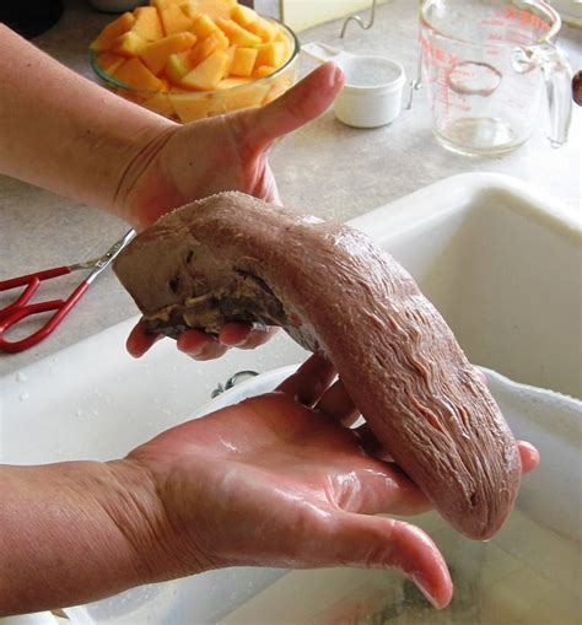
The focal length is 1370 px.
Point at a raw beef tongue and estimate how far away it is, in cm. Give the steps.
Pixel: (343, 329)
Opposite edges: (173, 211), (519, 473)
Size in the image = √((519 − 173)² + (473 − 211)²) = 434 px
True size ≈ 24.0 cm
Depth = focal length × true size ÷ size in the image = 1370 × 24.0 ÷ 434 = 75.8 cm
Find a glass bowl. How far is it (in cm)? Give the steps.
Pixel: (209, 98)
Opposite edges: (106, 86), (295, 79)
Size in the image = √((295 − 106)² + (86 − 79)²) = 189 px
True size ≈ 14.7 cm
Depth = focal length × true size ÷ size in the image = 1370 × 14.7 ÷ 189 = 106.6 cm
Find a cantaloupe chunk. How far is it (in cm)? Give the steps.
Pixel: (166, 49)
Opposite edges: (144, 62), (193, 34)
Size in the image = √((193 − 144)² + (62 − 34)²) = 56 px
True size ≈ 4.4 cm
Depth = focal length × true size ÷ size in the image = 1370 × 4.4 ÷ 56 = 107.6 cm
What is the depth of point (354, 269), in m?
0.754
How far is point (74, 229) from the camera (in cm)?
104.2
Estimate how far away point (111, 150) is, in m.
0.914
